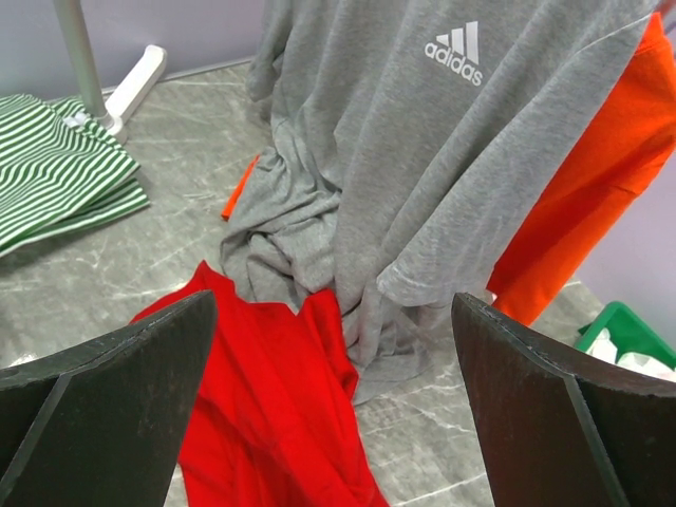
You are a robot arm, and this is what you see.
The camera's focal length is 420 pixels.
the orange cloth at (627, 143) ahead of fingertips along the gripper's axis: 6.3 inches
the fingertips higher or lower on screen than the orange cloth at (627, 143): lower
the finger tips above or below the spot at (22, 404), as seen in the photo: above
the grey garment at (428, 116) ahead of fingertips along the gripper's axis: 8.5 inches
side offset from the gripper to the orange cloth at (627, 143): 7.8 inches to the right
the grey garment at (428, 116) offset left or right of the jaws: 2.8 inches to the right
